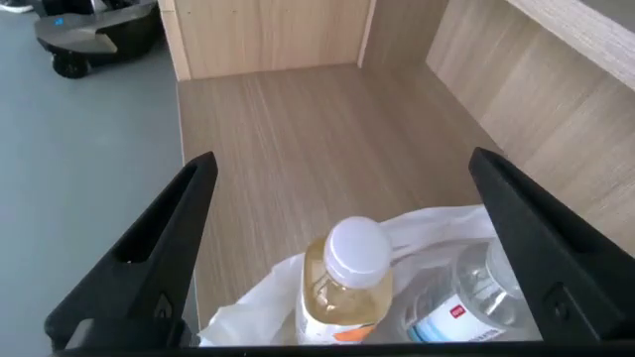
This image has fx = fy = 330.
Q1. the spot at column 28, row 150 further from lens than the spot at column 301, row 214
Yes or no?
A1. yes

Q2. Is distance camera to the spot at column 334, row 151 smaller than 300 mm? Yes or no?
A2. no

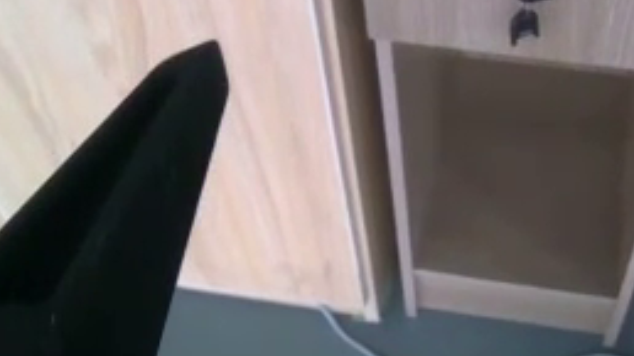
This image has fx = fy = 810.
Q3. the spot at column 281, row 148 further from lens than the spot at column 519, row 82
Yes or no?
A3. no

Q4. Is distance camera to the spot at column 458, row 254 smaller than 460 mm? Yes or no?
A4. no

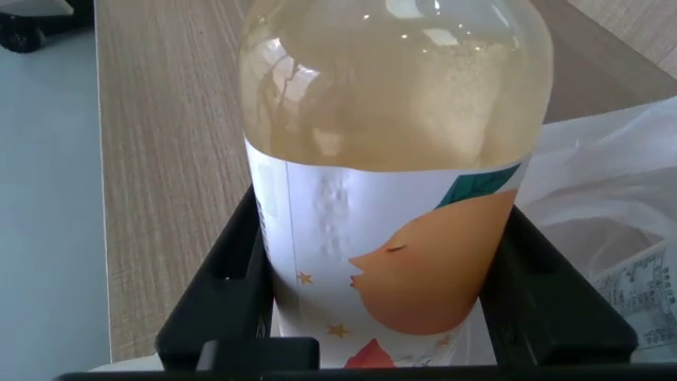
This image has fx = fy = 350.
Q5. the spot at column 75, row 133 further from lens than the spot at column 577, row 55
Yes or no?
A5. yes

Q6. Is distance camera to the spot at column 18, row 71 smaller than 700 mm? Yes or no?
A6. no

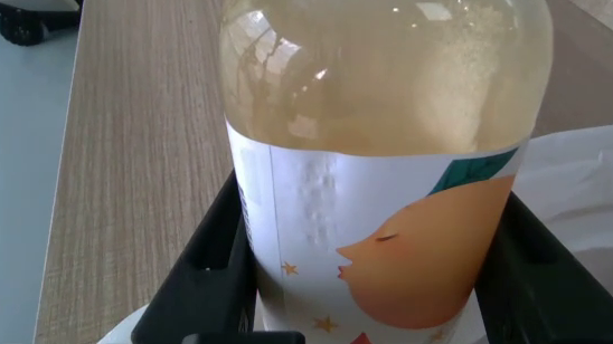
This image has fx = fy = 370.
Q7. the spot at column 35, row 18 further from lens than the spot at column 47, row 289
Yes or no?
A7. yes

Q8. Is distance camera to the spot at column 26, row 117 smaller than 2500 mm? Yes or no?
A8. yes

